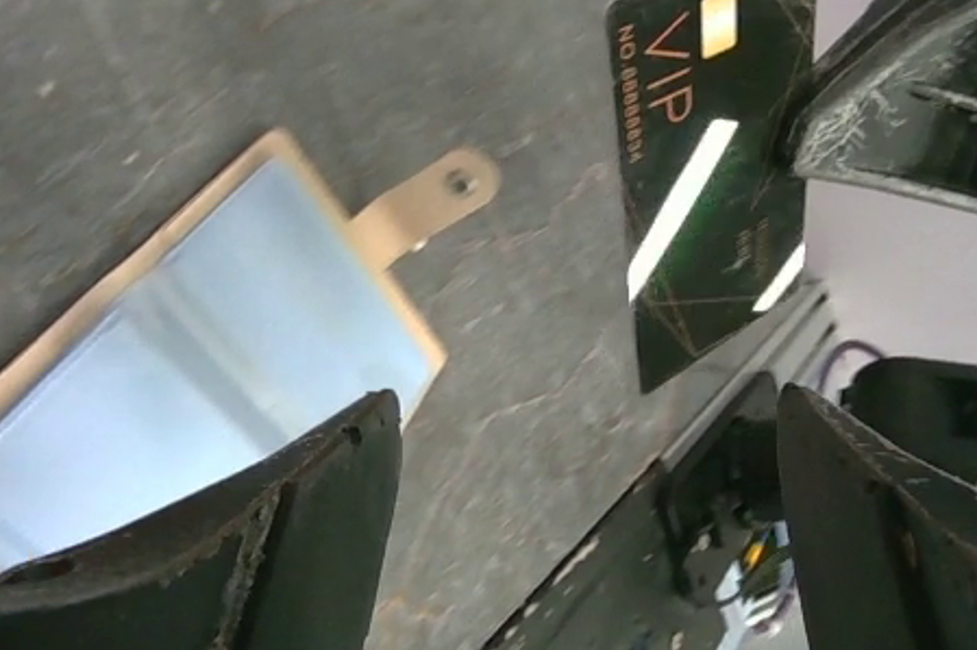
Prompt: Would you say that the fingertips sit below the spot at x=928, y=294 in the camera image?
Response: Yes.

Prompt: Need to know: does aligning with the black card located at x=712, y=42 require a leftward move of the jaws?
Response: No.

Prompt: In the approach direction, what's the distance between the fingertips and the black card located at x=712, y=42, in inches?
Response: 2.1 in.

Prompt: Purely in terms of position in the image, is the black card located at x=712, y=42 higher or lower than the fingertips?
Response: Higher.

